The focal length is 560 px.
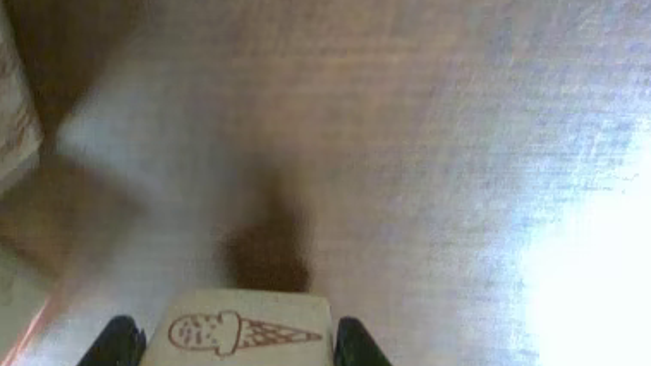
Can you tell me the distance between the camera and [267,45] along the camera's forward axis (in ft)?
0.308

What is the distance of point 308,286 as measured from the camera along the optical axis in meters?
0.117

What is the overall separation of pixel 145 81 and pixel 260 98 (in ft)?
0.071

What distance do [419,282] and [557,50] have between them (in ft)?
0.161

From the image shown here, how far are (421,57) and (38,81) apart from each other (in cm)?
7.1

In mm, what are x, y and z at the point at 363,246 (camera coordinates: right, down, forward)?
(7, 12, 112)

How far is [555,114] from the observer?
0.097 m

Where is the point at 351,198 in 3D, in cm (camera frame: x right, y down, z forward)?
(0.4, 0.3, 10.7)

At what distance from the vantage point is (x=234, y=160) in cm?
10.5

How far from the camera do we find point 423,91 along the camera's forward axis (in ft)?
0.316

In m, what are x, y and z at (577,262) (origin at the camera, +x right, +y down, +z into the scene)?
(0.044, 0.014, 0.110)

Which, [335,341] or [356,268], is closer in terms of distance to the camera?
[335,341]

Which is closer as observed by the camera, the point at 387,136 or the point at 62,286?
the point at 387,136

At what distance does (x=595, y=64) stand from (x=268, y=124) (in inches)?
2.08

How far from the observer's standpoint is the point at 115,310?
125 mm

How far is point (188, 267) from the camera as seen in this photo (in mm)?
117

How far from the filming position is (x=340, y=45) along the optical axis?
0.306ft

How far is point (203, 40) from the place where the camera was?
94 mm

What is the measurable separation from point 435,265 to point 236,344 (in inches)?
1.86

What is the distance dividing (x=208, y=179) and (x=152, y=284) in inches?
1.22
